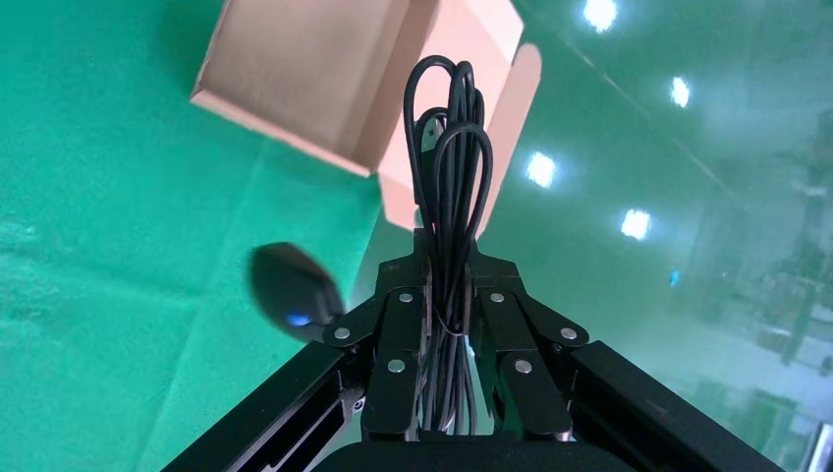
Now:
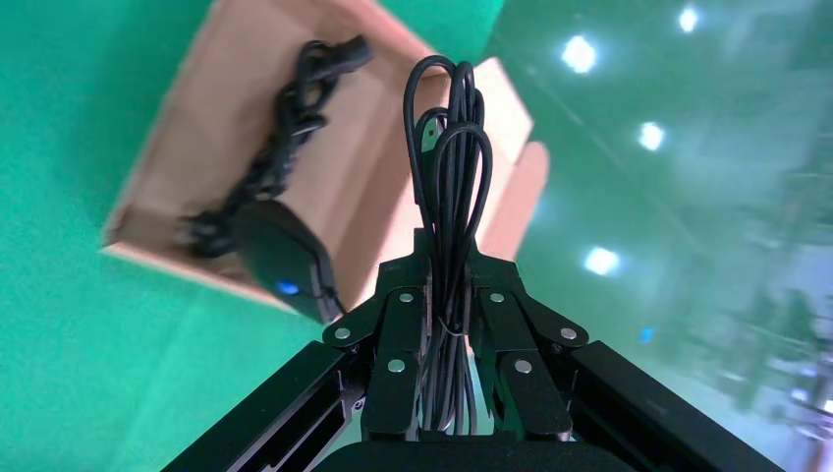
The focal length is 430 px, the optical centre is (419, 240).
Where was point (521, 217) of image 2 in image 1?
[523, 117]
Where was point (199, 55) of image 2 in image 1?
out of view
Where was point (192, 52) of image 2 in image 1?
out of view
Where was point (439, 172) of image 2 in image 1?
on the gripper
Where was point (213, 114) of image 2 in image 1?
out of view
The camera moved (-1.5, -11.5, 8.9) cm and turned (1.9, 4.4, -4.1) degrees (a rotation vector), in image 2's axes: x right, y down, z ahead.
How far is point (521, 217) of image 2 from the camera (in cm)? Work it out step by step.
In image 1: (523, 117)
Lens distortion: small
With the camera's turn undone = (523, 117) rotated by (-1.9, -4.4, 4.1) degrees = (496, 140)
Parallax in y = 140 - 217 = -77 px
Pixels from centre = 140 - 240 = -100 px
Depth = (focal length * move down - pixels from centre * move ahead) / parallax = (430 * (-11.5) - (-100) * 8.9) / (-77) = (-4945 - (-890)) / (-77) = -4055 / (-77) = 52.7 cm
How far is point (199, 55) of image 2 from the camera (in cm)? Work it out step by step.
In image 1: out of view, so can't triangulate
Depth by eye: about 30.2 cm
